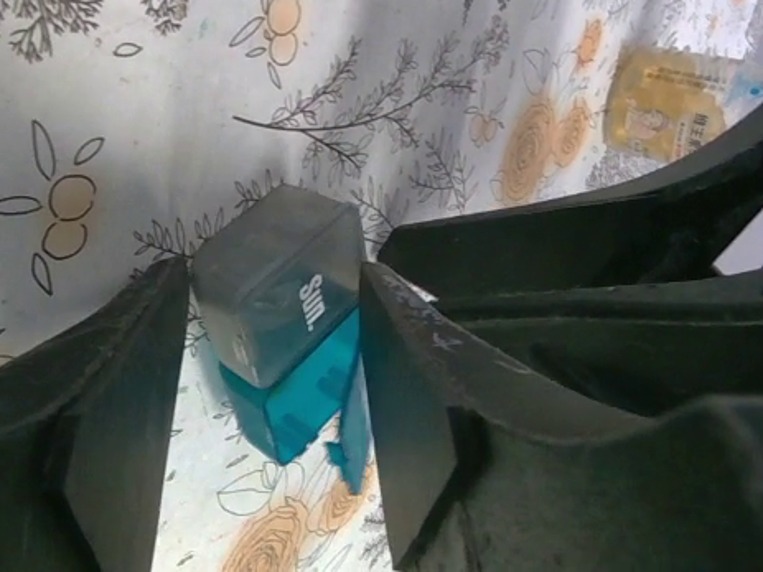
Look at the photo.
From the fingertips, the distance to the teal box @ (285, 411) comes to 3.2 centimeters.
